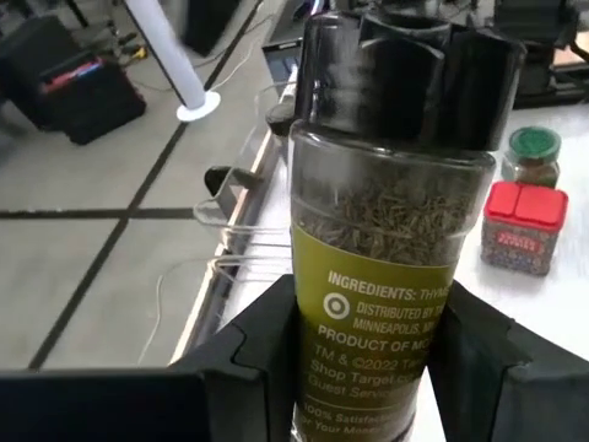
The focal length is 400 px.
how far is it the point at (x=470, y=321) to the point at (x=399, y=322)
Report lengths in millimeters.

14

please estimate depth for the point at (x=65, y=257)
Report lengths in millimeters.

2093

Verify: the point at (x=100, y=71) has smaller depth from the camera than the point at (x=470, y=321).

No.

